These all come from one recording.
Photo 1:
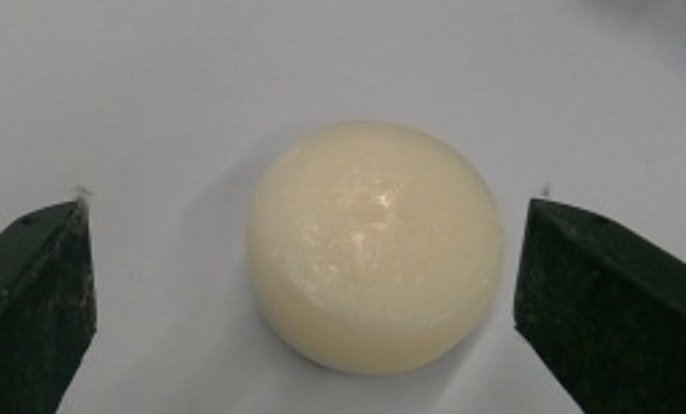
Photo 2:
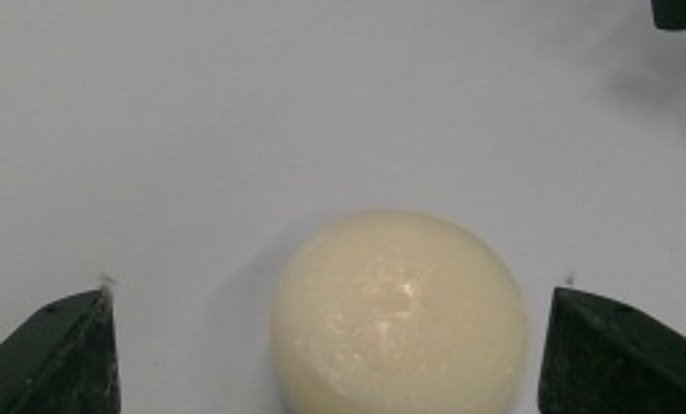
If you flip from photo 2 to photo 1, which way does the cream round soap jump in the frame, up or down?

Up.

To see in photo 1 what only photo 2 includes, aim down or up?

Up.

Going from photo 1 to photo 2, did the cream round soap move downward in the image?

Yes.

